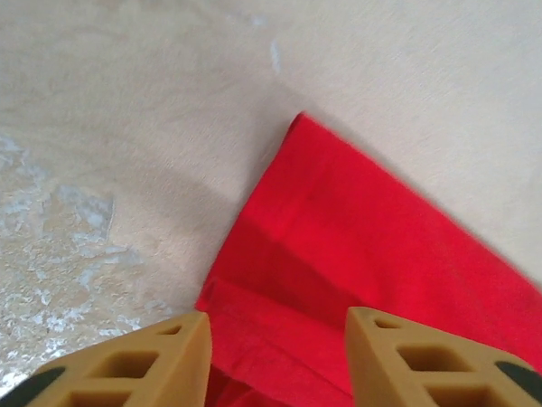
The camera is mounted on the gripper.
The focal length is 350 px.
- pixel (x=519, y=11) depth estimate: 19.1 cm.
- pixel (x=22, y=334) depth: 13.3 cm.
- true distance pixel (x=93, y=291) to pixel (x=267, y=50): 12.4 cm.
